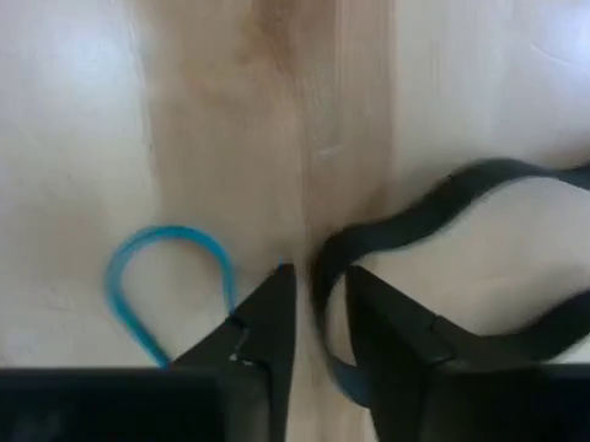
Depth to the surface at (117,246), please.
around 9.7 cm
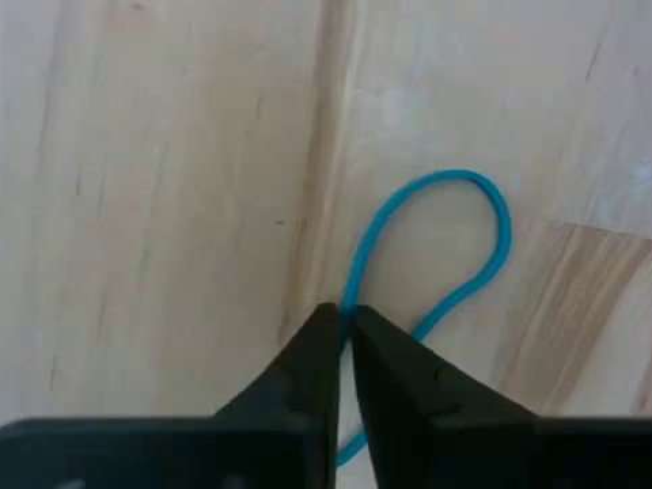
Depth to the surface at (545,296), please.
around 8.3 cm
